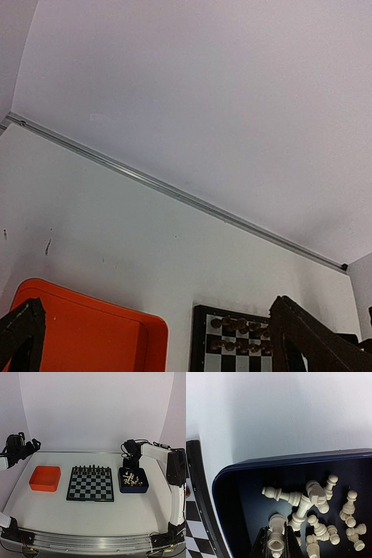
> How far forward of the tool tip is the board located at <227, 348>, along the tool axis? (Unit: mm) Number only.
142
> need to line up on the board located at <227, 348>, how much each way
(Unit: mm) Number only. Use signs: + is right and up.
(109, -298)
